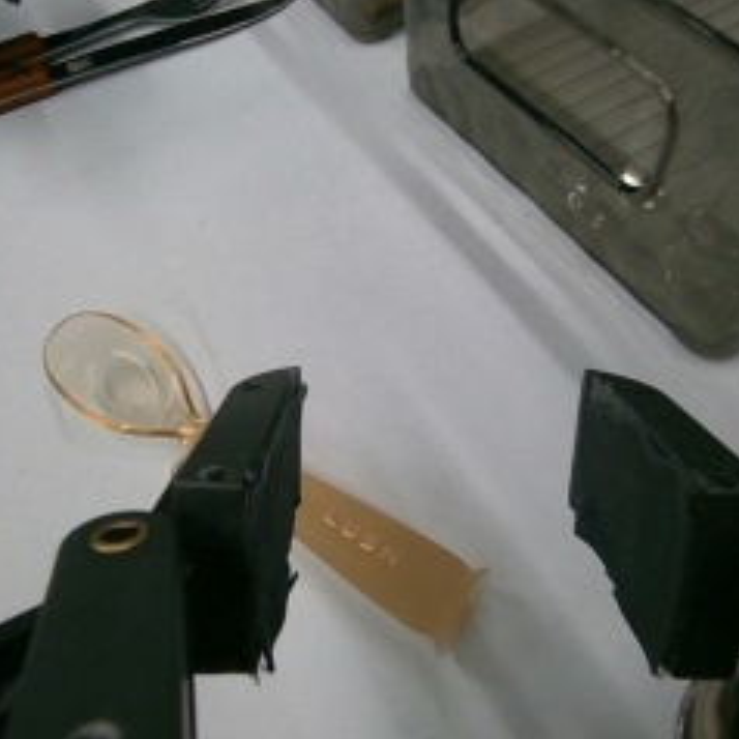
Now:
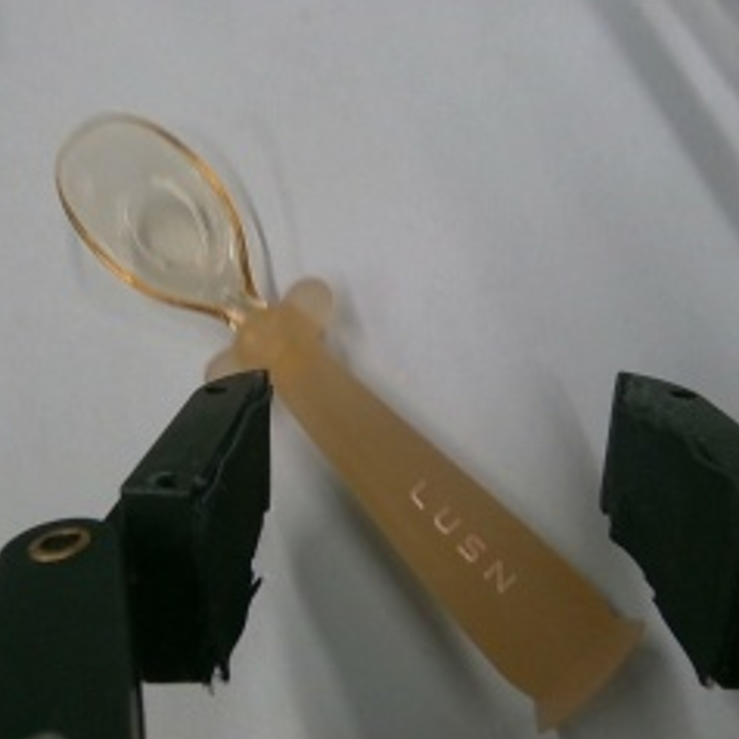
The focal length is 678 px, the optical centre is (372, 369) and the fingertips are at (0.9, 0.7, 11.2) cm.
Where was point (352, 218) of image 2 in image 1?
[258, 352]
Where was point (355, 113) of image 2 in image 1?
[248, 282]
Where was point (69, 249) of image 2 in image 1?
[53, 413]
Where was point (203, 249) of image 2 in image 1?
[155, 393]
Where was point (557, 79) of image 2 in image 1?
[383, 236]
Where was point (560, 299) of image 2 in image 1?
[410, 381]
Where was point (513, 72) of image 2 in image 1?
[353, 237]
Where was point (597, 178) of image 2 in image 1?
[421, 296]
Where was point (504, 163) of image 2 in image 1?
[357, 296]
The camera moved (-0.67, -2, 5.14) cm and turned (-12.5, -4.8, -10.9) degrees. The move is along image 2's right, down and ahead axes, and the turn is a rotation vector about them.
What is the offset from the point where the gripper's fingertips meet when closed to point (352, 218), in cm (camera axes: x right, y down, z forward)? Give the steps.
Same point in image 1: (258, 352)
Lens distortion: small
With the camera's turn undone = (258, 352) rotated by (12.5, 4.8, 10.9) degrees = (333, 186)
Parallax in y = 186 - 218 = -32 px
Pixels from centre = 186 - 369 = -183 px
Depth = (focal length · move down - pixels from centre · move ahead) / parallax = (678 · (-2) - (-183) · 5.14) / (-32) = (-1356 - (-940.62)) / (-32) = -415.38 / (-32) = 13.0 cm
Right of the camera = (x - centre x) · depth / focal length = (352 - 372) · 13.0 / 678 = -0.4 cm
Down from the camera = (y - centre y) · depth / focal length = (218 - 369) · 13.0 / 678 = -2.9 cm
Offset = (right, down, depth) - fingertips = (-0.4, -2.9, 13.0) - (0.9, 0.7, 11.2) = (-1.3, -3.6, 1.8) cm
Between the fingers? no
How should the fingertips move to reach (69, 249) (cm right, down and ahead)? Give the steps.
Same point in image 1: (53, 413)
Lens distortion: small
With the camera's turn undone = (53, 413) rotated by (12.5, 4.8, 10.9) degrees = (126, 211)
Parallax in x = 126 - 69 = 57 px
Pixels from centre = 126 - 372 = -246 px
Depth = (focal length · move right - pixels from centre · move ahead) / parallax = (678 · (-0.67) - (-246) · 5.14) / 57 = (-454.26 - (-1264.44)) / 57 = 810.18 / 57 = 14.2 cm
Right of the camera = (x - centre x) · depth / focal length = (69 - 372) · 14.2 / 678 = -6.3 cm
Down from the camera = (y - centre y) · depth / focal length = (249 - 369) · 14.2 / 678 = -2.5 cm
Offset = (right, down, depth) - fingertips = (-6.3, -2.5, 14.2) - (0.9, 0.7, 11.2) = (-7.2, -3.2, 3.0) cm
Between the fingers? no
